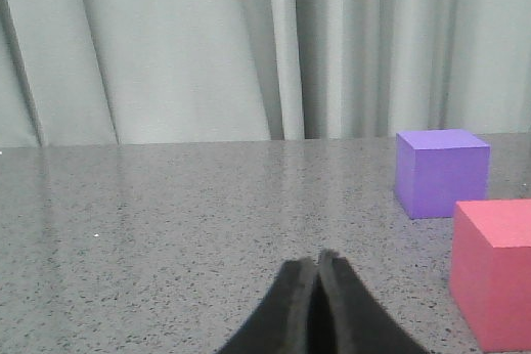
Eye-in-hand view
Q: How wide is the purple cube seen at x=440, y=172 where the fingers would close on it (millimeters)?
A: 81 mm.
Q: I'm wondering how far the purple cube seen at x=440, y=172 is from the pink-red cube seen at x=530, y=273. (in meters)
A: 0.166 m.
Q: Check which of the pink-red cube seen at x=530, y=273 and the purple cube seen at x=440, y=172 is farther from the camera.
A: The purple cube.
